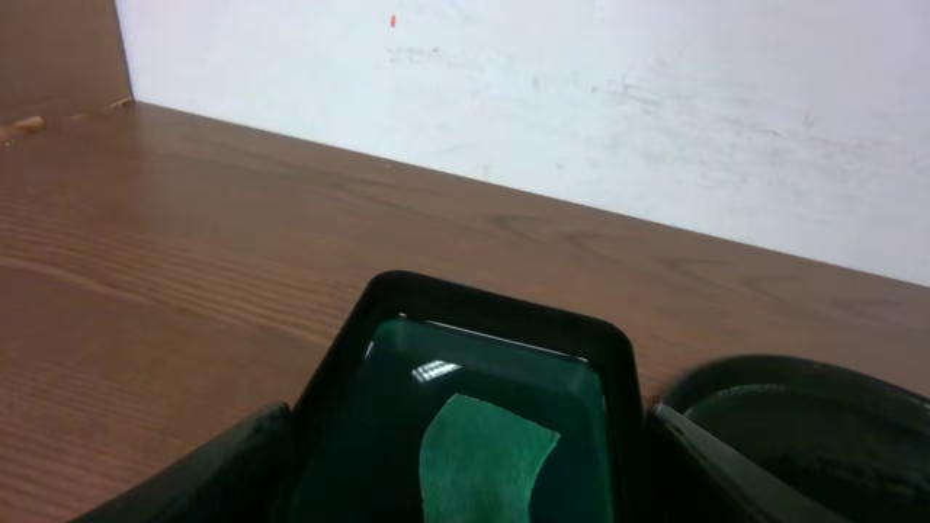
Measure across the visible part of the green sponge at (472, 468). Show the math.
Actual span ~ 6.0 cm
Endpoints: (421, 449), (531, 490)
Span in the image = sqrt((531 - 421)**2 + (490 - 449)**2) = 117 px
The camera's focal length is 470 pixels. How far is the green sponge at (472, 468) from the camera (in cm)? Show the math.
Depth = focal length * actual span / span in the image = 470 * 6.0 / 117 = 24.1 cm
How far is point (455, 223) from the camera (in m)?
0.51
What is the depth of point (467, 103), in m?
0.56
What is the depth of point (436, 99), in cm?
56.4
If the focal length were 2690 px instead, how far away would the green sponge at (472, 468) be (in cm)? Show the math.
Depth = focal length * actual span / span in the image = 2690 * 6.0 / 117 = 137.9 cm
